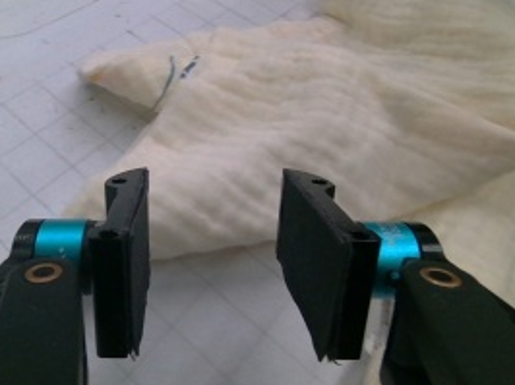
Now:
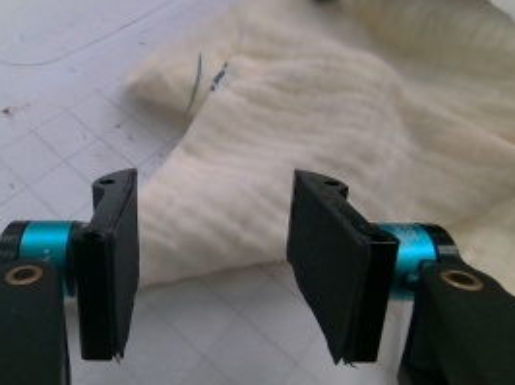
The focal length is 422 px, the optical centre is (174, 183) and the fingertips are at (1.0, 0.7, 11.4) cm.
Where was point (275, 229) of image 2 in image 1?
[246, 217]
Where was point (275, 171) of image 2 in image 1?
[247, 156]
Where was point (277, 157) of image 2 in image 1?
[249, 143]
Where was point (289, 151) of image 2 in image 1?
[261, 137]
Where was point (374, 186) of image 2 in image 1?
[348, 171]
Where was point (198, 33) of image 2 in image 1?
[177, 6]
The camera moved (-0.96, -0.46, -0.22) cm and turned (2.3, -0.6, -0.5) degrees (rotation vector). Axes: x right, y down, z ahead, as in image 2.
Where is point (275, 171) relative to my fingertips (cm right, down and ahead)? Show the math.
Match in image 1: (247, 156)
Lens distortion: small
Corrected for the turn = (247, 156) rotated by (-2.3, 0.6, 0.5) degrees = (252, 174)
Shift in x = 252 - 275 = -23 px
Pixels from centre = 252 - 174 = 78 px
Depth = (focal length * move right - pixels from centre * move ahead) / shift = (422 * (-0.96) - 78 * (-0.22)) / (-23) = (-405.12 - (-17.16)) / (-23) = -387.96 / (-23) = 16.9 cm
Right of the camera = (x - centre x) * depth / focal length = (275 - 174) * 16.9 / 422 = 4.0 cm
Down from the camera = (y - centre y) * depth / focal length = (171 - 183) * 16.9 / 422 = -0.5 cm
From the fingertips = (right, down, depth) - fingertips = (4.0, -0.5, 16.9) - (1.0, 0.7, 11.4) = (3.0, -1.2, 5.5) cm
If I closed now, would that point be between the fingertips? no
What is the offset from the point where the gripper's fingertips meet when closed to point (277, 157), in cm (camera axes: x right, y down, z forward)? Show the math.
Match in image 1: (249, 143)
Lens distortion: small
Corrected for the turn = (249, 143) rotated by (-2.3, 0.6, 0.5) degrees = (254, 161)
Shift in x = 254 - 277 = -23 px
Pixels from centre = 254 - 174 = 80 px
Depth = (focal length * move right - pixels from centre * move ahead) / shift = (422 * (-0.96) - 80 * (-0.22)) / (-23) = (-405.12 - (-17.6)) / (-23) = -387.52 / (-23) = 16.8 cm
Right of the camera = (x - centre x) * depth / focal length = (277 - 174) * 16.8 / 422 = 4.1 cm
Down from the camera = (y - centre y) * depth / focal length = (157 - 183) * 16.8 / 422 = -1.0 cm
From the fingertips = (right, down, depth) - fingertips = (4.1, -1.0, 16.8) - (1.0, 0.7, 11.4) = (3.1, -1.7, 5.4) cm
If I closed now, would that point be between the fingertips? no
